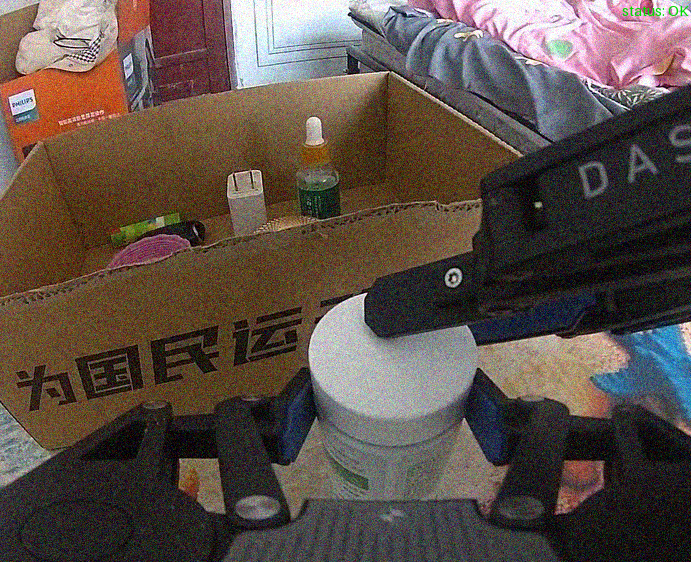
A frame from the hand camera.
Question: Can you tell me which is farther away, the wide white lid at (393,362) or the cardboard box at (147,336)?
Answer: The cardboard box

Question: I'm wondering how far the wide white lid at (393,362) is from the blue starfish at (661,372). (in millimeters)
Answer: Around 234 mm

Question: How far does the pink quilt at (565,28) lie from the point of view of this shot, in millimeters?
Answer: Around 695 mm

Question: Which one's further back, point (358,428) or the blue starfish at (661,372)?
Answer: The blue starfish at (661,372)

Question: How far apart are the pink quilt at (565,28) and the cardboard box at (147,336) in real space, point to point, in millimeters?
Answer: Around 890 mm

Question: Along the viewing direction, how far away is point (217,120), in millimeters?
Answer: Around 343 mm

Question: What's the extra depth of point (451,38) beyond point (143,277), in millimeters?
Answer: Around 584 mm

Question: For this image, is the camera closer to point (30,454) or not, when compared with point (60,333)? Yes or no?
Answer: No

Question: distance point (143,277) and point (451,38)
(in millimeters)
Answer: Around 796 mm

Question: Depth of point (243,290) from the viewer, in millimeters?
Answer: Around 187 mm

